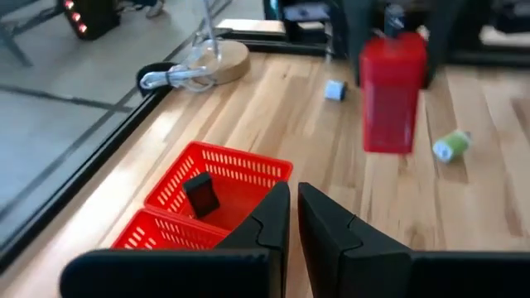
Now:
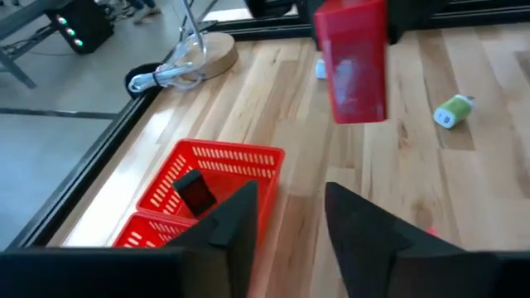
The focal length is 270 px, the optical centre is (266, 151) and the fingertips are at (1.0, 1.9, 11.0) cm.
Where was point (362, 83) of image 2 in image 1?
[396, 120]
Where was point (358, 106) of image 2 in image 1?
[388, 140]
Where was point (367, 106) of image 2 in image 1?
[396, 141]
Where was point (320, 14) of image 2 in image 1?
[367, 59]
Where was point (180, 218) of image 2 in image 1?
[183, 218]
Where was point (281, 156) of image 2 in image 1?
[289, 170]
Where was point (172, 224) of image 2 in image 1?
[177, 223]
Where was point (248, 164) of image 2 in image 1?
[254, 173]
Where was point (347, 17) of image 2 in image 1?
[391, 67]
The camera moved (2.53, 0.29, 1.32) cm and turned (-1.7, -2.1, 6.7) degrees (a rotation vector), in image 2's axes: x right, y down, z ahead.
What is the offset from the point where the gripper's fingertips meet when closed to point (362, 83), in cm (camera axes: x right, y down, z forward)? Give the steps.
Same point in image 1: (396, 120)
Lens distortion: small
Corrected for the turn = (396, 120) rotated by (1.7, 2.1, -6.7) degrees = (404, 95)
Disparity in x = 404 - 362 = 42 px
Pixels from centre = 404 - 266 = 138 px
Depth = (focal length * move right - pixels from centre * move ahead) / disparity = (270 * 2.53 - 138 * 1.32) / 42 = (683.1 - 182.16) / 42 = 500.94 / 42 = 11.9 cm
Right of the camera = (x - centre x) * depth / focal length = (362 - 266) * 11.9 / 270 = 4.2 cm
Down from the camera = (y - centre y) * depth / focal length = (83 - 151) * 11.9 / 270 = -3.0 cm
From the fingertips = (right, down, depth) - fingertips = (4.2, -3.0, 11.9) - (1.0, 1.9, 11.0) = (3.2, -4.9, 0.9) cm
Between the fingers? no
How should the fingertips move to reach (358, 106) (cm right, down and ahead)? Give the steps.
Same point in image 1: (388, 140)
Lens distortion: small
Corrected for the turn = (388, 140) rotated by (1.7, 2.1, -6.7) degrees = (398, 117)
Disparity in x = 398 - 358 = 40 px
Pixels from centre = 398 - 266 = 132 px
Depth = (focal length * move right - pixels from centre * move ahead) / disparity = (270 * 2.53 - 132 * 1.32) / 40 = (683.1 - 174.24) / 40 = 508.86 / 40 = 12.7 cm
Right of the camera = (x - centre x) * depth / focal length = (358 - 266) * 12.7 / 270 = 4.3 cm
Down from the camera = (y - centre y) * depth / focal length = (106 - 151) * 12.7 / 270 = -2.1 cm
From the fingertips = (right, down, depth) - fingertips = (4.3, -2.1, 12.7) - (1.0, 1.9, 11.0) = (3.3, -4.0, 1.7) cm
Between the fingers? no
